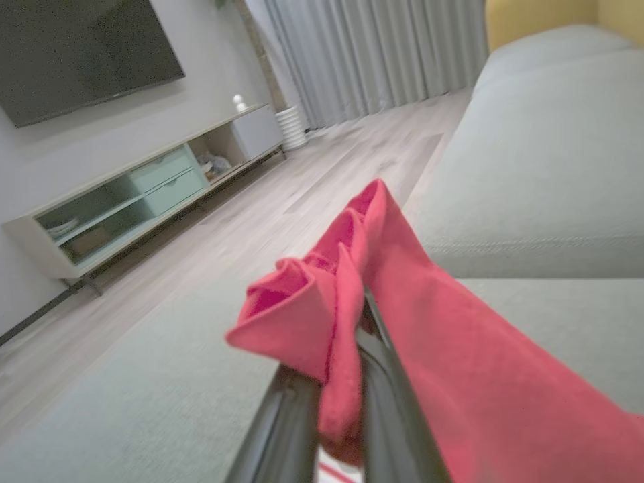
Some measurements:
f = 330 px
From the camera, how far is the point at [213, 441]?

0.25 m

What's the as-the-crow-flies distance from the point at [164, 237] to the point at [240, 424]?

2.21 m

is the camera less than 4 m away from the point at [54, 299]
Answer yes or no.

yes

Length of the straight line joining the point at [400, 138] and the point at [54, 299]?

2.33 m

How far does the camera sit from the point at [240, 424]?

0.26 m

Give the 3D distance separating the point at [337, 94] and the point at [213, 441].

3.78 m

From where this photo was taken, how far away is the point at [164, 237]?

2.23 m

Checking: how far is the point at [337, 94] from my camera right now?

3.62 m

